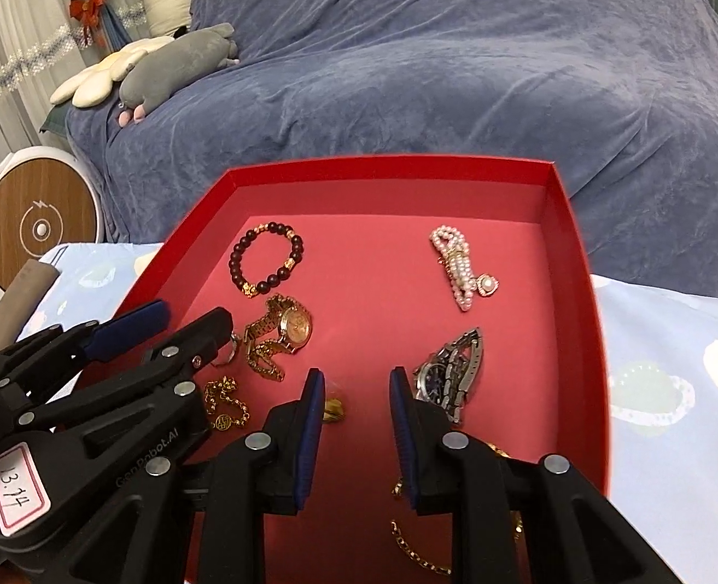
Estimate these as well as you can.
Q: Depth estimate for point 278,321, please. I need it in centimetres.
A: Around 17.5 centimetres.
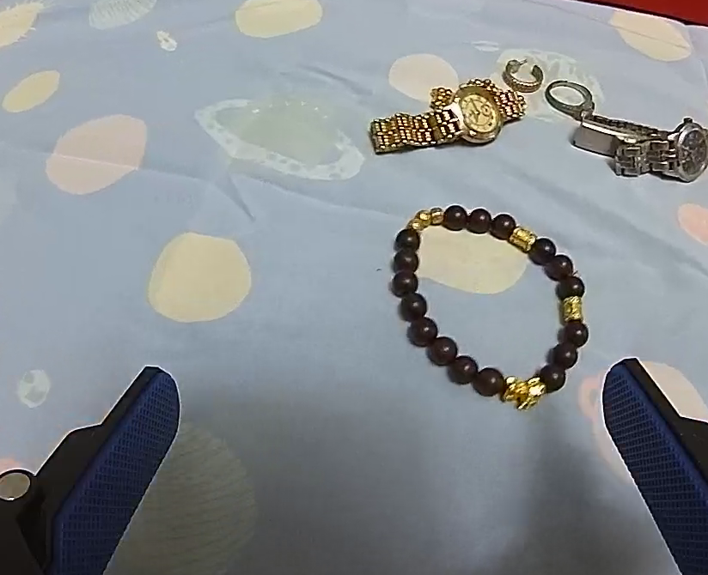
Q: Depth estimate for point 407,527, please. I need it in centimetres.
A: Around 12.7 centimetres.
